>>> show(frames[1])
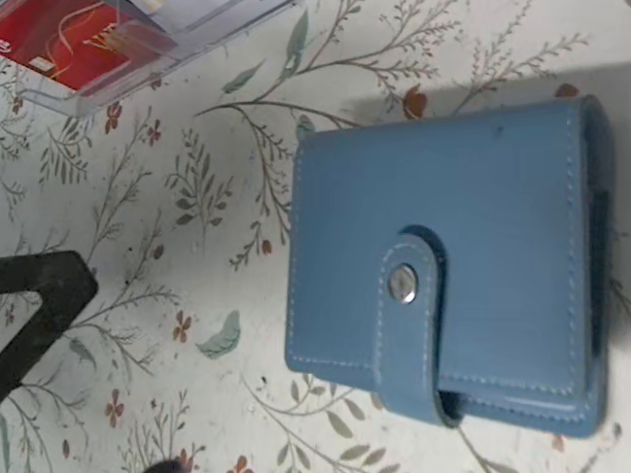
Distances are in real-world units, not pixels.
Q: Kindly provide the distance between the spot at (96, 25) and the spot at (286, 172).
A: About 13.0 centimetres, straight-line.
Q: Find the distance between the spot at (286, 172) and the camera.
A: Somewhere near 26.6 centimetres.
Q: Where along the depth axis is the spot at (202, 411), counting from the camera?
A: Looks like 28.7 centimetres.
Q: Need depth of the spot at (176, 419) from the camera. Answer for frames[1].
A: It's roughly 30.0 centimetres from the lens.
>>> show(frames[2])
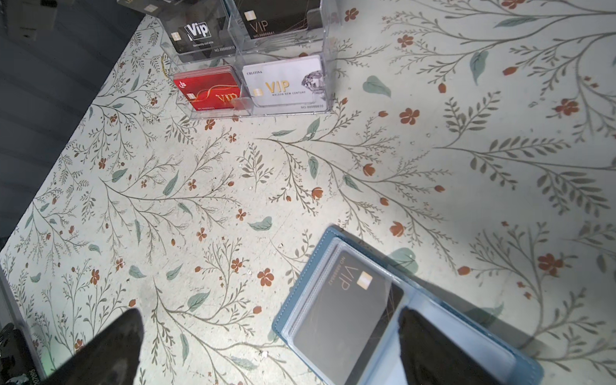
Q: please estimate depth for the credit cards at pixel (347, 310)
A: Maybe 22.4 centimetres.
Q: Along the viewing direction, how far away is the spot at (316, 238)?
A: It's 25.7 centimetres away.
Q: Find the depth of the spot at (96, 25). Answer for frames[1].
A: Somewhere near 33.5 centimetres.
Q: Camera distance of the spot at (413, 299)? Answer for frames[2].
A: Close to 21.4 centimetres.
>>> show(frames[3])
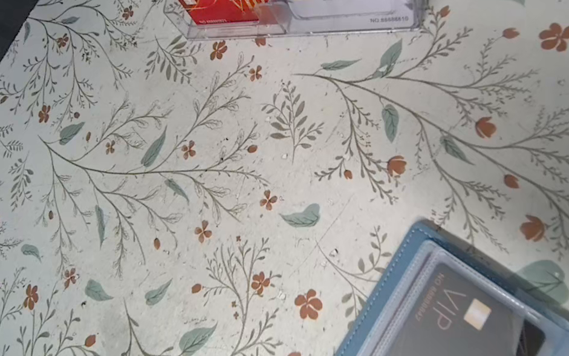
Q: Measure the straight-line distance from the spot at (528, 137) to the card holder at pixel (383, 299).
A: Best guess: 11.4 centimetres.
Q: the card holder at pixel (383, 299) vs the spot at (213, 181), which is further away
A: It's the spot at (213, 181).
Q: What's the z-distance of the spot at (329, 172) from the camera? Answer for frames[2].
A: I'd estimate 26.8 centimetres.
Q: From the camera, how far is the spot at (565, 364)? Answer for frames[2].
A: Approximately 19.7 centimetres.
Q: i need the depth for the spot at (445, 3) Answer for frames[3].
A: Depth: 24.7 centimetres.
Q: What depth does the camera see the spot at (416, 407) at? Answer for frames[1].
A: The depth is 18.3 centimetres.
